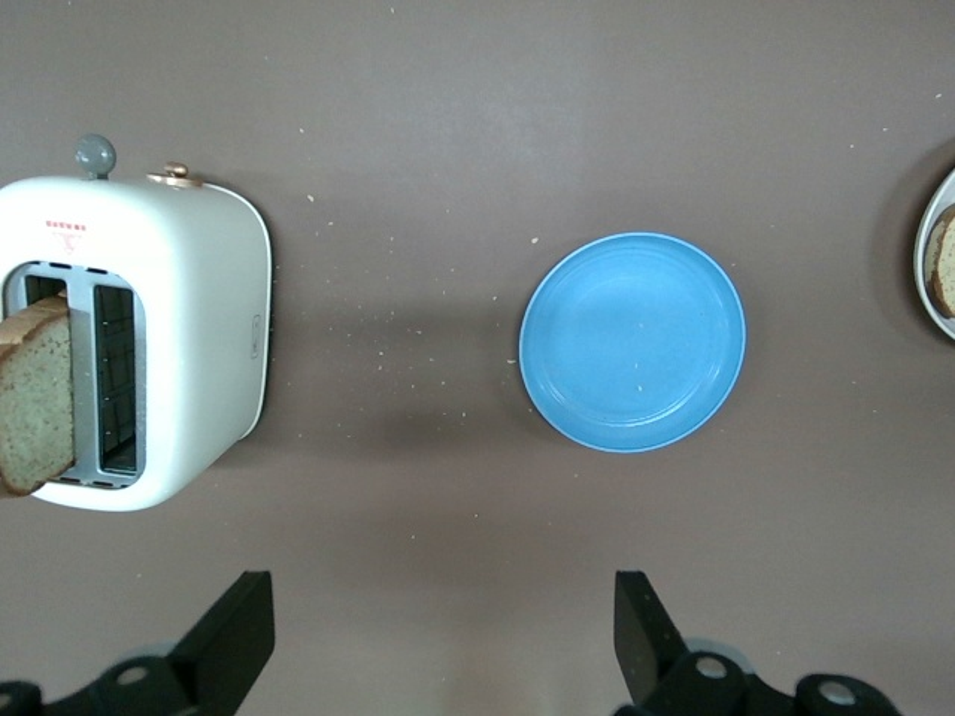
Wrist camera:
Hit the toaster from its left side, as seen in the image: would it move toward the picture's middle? yes
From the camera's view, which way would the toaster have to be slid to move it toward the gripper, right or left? right
